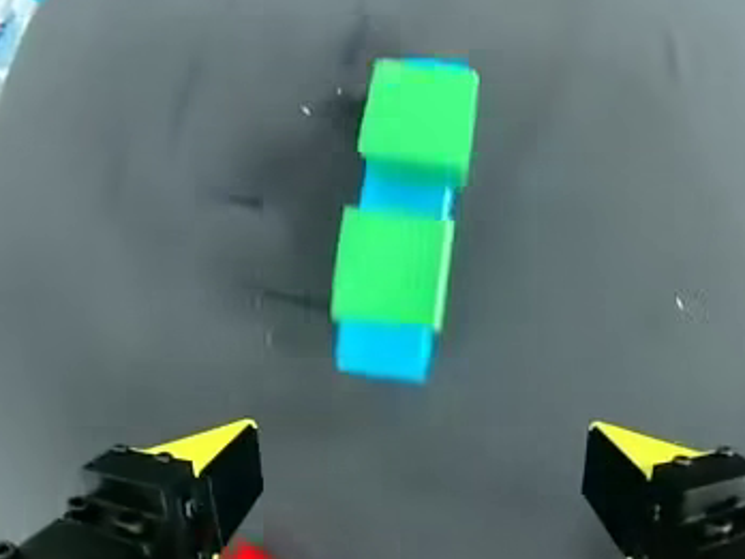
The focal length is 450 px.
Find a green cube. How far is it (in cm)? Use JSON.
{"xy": [392, 260], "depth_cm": 11.8}
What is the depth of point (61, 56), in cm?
20.8
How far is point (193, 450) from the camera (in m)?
0.078
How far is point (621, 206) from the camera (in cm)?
17.1
